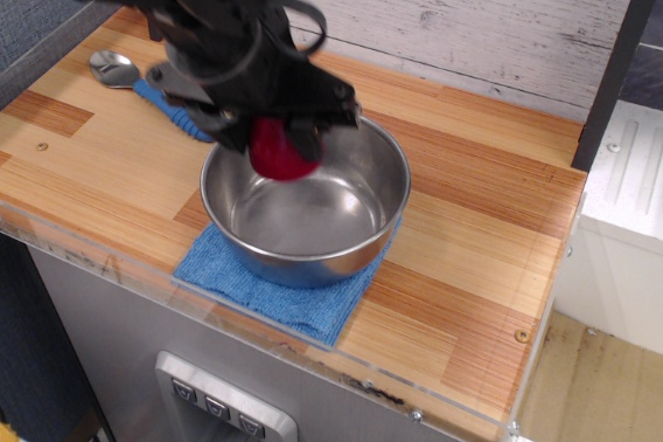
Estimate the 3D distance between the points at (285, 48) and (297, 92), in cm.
2.3
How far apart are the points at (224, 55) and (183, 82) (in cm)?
6.7
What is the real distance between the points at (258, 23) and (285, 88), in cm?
5.5
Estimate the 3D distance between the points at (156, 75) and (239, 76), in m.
0.066
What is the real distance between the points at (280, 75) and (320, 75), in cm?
1.8
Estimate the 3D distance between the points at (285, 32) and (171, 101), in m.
0.071
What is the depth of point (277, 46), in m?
0.318
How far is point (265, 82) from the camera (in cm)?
30.9
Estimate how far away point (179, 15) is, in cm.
24.8
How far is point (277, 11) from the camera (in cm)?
31.2
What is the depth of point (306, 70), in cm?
31.8
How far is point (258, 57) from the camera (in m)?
0.297
